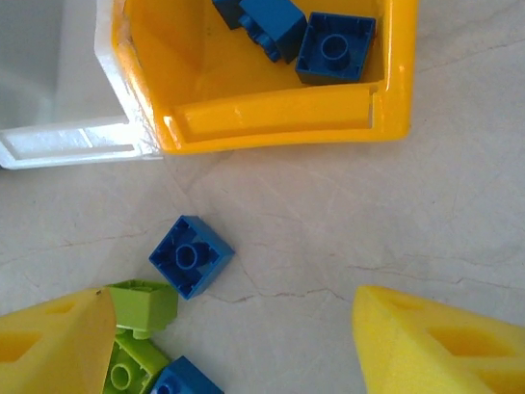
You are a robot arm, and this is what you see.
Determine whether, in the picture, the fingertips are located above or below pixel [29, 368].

Above.

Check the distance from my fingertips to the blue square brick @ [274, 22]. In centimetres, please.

~14.3 centimetres.

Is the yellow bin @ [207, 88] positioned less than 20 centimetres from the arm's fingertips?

Yes.

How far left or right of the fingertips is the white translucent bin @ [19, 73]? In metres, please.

0.140 metres left.

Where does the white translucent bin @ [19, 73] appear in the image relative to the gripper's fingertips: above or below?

Above.

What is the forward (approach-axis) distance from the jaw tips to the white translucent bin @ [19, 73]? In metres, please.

~0.183 metres.

